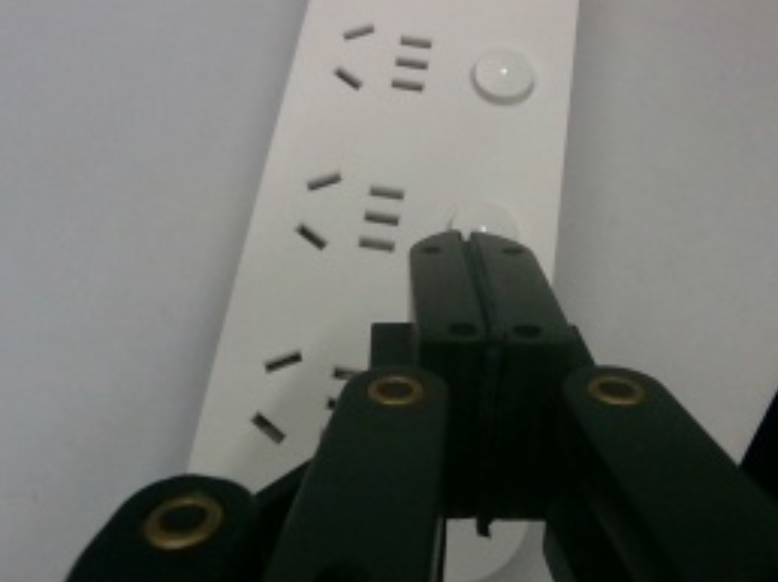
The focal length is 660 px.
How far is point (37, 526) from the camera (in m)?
0.15
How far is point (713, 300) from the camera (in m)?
0.18
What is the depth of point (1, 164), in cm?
18.3
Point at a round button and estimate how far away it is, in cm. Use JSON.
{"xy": [502, 70], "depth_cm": 16.0}
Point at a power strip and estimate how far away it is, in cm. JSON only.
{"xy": [417, 149], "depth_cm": 15.4}
